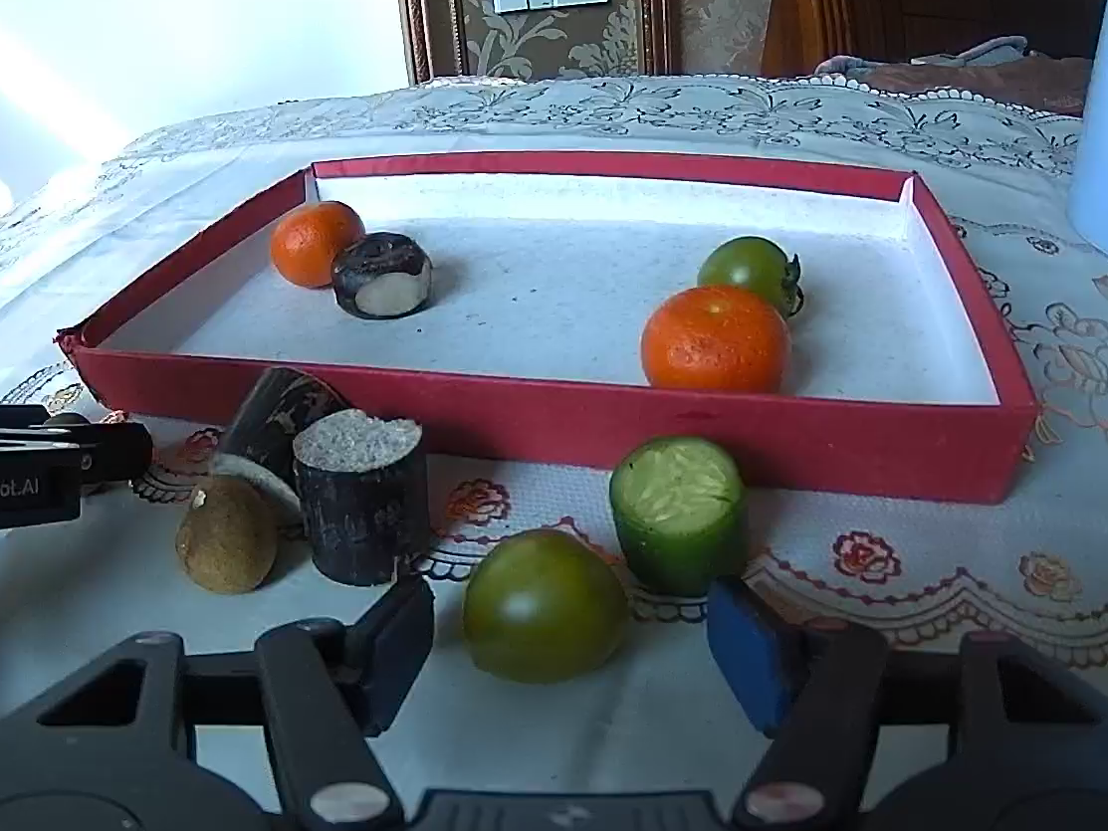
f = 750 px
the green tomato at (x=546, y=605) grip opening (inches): 1.3
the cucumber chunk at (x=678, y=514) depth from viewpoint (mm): 159
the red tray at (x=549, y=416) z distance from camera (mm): 197
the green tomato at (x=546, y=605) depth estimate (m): 0.142
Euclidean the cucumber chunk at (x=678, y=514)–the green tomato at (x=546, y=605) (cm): 3.7
